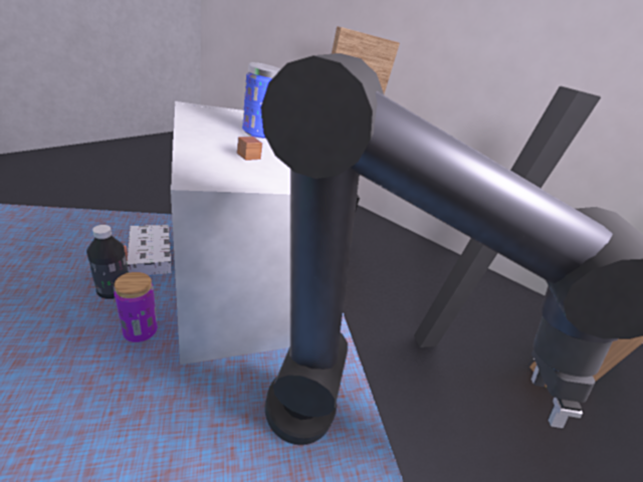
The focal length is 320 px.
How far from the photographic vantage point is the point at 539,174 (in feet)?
4.238

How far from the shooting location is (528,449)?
5.018ft

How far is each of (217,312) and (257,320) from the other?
8.4cm

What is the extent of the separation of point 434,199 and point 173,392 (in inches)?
22.13

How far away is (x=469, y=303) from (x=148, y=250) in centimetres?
221.3

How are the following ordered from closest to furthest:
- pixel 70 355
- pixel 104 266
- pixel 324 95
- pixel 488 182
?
pixel 324 95
pixel 488 182
pixel 70 355
pixel 104 266

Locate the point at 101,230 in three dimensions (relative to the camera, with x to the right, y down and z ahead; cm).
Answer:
(-44.1, -2.1, 64.2)

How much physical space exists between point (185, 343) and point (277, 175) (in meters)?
0.357

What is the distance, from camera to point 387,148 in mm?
290

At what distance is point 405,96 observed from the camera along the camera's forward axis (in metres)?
2.654

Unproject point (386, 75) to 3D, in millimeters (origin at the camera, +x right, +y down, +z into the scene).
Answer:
(420, -1072, 2071)

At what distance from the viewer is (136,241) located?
0.823m

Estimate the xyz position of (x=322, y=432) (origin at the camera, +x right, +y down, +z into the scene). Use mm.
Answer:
(1, 329, 548)

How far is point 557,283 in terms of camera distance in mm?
335

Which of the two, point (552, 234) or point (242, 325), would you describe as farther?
point (242, 325)

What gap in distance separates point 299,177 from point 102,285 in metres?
0.597

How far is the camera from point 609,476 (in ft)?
4.941

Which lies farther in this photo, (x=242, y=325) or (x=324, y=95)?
(x=242, y=325)

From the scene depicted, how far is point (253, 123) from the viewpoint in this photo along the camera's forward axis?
0.625 meters

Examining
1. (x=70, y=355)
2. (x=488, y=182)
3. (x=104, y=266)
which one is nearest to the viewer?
(x=488, y=182)

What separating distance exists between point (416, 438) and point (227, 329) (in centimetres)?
127.6

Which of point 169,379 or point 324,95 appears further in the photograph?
point 169,379

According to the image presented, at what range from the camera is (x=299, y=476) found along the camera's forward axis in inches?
20.31
